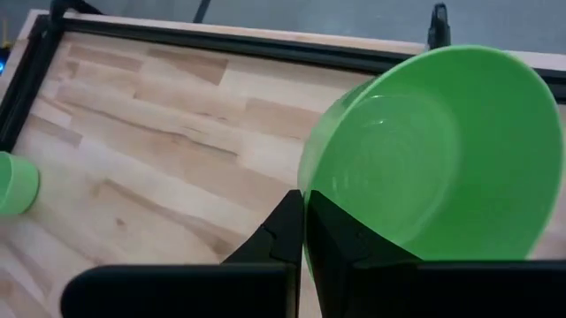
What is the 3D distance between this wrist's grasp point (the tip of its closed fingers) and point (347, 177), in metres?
0.047

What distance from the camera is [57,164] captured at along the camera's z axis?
1.639ft

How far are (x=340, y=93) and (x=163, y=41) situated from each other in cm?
31.2

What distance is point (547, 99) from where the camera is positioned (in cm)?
12.0

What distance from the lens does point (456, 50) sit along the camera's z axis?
115 millimetres

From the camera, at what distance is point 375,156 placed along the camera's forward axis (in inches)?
5.99

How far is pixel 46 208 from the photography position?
48.6 cm

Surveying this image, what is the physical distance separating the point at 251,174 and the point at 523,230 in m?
0.257

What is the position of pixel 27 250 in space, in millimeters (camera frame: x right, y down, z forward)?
(-428, 153, 481)

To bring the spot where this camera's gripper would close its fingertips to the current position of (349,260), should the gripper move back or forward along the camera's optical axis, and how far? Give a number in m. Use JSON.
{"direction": "back", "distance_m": 0.048}

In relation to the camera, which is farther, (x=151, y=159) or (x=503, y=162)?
(x=151, y=159)

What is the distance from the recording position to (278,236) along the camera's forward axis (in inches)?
2.74

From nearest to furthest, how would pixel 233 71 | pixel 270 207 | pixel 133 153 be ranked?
pixel 270 207 < pixel 233 71 < pixel 133 153

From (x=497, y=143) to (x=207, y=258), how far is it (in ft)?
1.009

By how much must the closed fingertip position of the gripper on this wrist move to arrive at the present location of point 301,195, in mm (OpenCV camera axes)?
(-4, -6, -10)

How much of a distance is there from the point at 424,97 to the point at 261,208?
8.94 inches

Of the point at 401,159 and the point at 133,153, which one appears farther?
the point at 133,153

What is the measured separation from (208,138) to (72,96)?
0.335 meters

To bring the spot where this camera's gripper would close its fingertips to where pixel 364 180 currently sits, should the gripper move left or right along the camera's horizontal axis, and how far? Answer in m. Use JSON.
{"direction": "right", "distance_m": 0.034}

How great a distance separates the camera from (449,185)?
164 mm

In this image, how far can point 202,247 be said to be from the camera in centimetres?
34.9

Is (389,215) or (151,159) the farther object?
(151,159)

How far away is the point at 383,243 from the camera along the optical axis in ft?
0.219

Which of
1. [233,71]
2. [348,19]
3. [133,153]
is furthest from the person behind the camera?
[348,19]

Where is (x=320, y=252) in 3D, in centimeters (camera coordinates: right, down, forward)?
(1.1, 2.7, 8.3)

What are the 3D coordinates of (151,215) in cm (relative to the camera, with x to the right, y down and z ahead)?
(-17.7, 7.7, 39.1)

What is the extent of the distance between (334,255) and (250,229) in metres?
0.270
